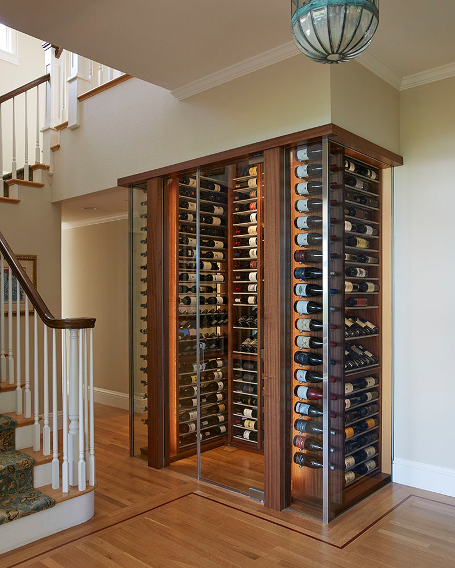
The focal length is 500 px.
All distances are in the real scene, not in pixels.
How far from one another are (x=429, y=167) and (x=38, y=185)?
13.3 ft

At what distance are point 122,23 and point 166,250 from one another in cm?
183

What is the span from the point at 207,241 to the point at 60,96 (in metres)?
3.09

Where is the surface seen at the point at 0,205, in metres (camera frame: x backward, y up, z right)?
(-5.29, 0.84, -2.41)

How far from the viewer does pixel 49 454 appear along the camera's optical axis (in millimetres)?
3293

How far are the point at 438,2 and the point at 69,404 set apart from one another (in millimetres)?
3475

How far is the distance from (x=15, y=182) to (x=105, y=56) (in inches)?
96.4

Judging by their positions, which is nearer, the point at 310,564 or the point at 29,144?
the point at 310,564

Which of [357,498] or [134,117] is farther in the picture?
[134,117]

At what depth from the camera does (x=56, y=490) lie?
3.19 meters

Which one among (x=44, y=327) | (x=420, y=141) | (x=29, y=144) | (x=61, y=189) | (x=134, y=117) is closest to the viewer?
(x=44, y=327)

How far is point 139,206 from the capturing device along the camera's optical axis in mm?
4523

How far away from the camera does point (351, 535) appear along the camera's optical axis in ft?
10.1

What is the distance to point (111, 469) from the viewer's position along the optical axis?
423 cm

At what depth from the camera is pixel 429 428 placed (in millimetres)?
3768

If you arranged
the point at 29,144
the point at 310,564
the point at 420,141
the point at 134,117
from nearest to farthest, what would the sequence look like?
1. the point at 310,564
2. the point at 420,141
3. the point at 134,117
4. the point at 29,144

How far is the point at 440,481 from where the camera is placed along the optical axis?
3.68m

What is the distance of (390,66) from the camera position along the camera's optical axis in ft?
11.9

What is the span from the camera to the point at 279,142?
338 centimetres

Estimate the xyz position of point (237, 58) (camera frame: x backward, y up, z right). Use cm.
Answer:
(-349, 159, 7)

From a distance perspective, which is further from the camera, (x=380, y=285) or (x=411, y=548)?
(x=380, y=285)

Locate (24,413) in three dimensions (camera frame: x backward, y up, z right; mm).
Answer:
(-3506, -914, -1429)

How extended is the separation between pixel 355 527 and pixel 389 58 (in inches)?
125
